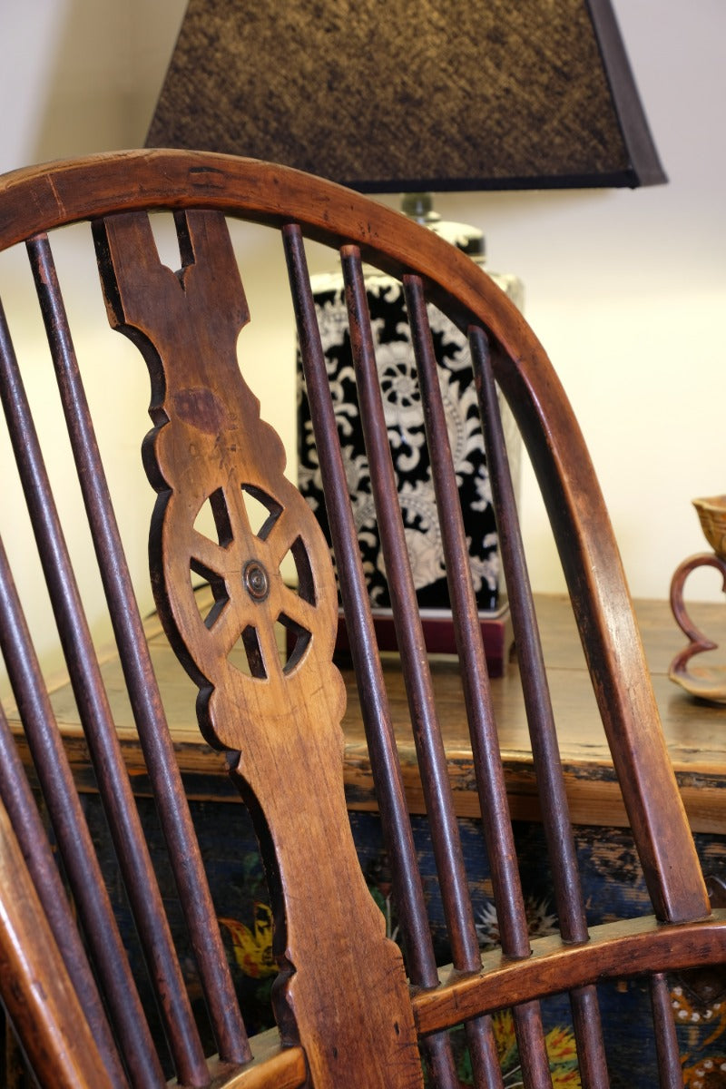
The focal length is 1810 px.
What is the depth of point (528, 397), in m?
1.103
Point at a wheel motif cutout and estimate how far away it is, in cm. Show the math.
Position in the image: (252, 582)
Endpoints: (230, 488), (274, 671)
Apparent size = √((274 - 230)² + (671 - 488)²) = 188 px
Actual size ≈ 10.2 cm
Depth = focal length × actual size / apparent size = 1810 × 10.2 / 188 = 98.2 cm
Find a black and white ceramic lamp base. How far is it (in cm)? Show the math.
Position in the image: (409, 461)
Endpoints: (367, 278), (491, 670)
Apparent size = √((491 - 367)² + (670 - 278)²) = 411 px
Actual size ≈ 32.7 cm
Depth = focal length × actual size / apparent size = 1810 × 32.7 / 411 = 144.0 cm
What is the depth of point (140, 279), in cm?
94.9
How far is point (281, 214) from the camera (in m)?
1.003
